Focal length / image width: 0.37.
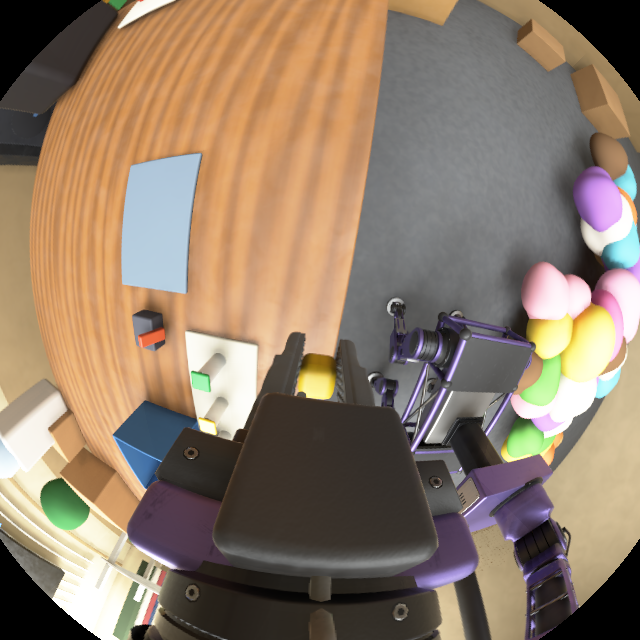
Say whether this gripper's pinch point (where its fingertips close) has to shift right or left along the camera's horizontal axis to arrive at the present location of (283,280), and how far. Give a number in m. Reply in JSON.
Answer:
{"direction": "left", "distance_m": 0.050}

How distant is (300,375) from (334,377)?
21mm

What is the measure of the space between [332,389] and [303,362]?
0.026m

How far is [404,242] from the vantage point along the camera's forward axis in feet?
3.227

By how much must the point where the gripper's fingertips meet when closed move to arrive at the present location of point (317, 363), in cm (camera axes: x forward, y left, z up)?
(-2.4, 0.2, -0.8)

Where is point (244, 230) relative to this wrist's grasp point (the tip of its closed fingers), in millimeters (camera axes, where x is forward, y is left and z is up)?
(124, 104, 141)

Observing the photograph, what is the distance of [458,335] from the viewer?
585 millimetres

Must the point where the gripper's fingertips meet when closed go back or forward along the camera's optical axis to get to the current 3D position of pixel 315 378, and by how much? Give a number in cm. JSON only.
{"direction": "back", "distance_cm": 2.7}

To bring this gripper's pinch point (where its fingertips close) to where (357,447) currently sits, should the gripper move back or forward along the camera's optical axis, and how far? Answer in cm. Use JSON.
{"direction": "back", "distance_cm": 13.1}

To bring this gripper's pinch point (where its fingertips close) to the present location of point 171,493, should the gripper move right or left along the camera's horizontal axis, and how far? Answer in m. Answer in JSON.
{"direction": "left", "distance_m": 0.034}

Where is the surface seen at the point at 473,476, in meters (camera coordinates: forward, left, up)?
(0.328, -0.313, -0.319)

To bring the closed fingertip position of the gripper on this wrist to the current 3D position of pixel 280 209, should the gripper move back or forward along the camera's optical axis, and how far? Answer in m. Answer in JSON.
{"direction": "forward", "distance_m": 0.114}

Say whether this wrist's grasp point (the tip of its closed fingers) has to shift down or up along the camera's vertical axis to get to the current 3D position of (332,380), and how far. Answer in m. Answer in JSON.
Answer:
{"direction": "down", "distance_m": 0.019}

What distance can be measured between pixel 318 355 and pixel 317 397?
0.028m

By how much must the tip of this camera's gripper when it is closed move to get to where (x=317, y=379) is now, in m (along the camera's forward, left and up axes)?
(-0.027, 0.002, -0.018)

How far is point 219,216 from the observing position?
28.5cm

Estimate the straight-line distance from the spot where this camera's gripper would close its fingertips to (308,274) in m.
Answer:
0.163

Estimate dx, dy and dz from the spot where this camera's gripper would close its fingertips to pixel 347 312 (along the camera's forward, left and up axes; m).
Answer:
(0.936, -0.130, 0.055)

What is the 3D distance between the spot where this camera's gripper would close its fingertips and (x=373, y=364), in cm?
108.1

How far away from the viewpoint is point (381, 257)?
1013 mm
